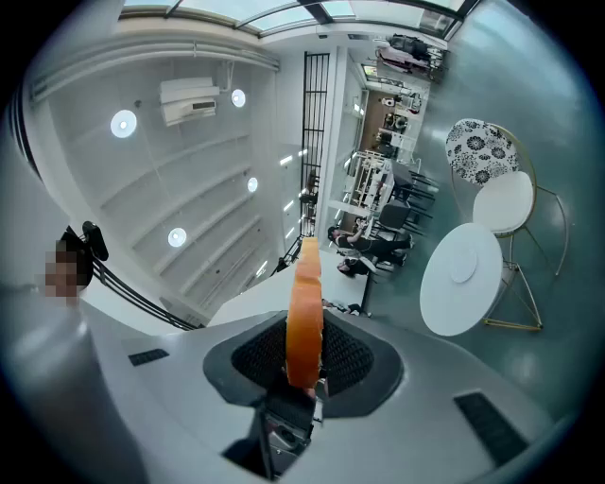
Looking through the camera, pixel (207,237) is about 4.46m away.
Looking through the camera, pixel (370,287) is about 3.56m away.
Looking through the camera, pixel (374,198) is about 4.26m away.
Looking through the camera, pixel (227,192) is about 4.59m away.
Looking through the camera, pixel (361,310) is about 3.01m away.
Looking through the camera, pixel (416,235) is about 2.05m away.
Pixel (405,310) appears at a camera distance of 1.68m.
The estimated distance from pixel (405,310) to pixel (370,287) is 1.93m.
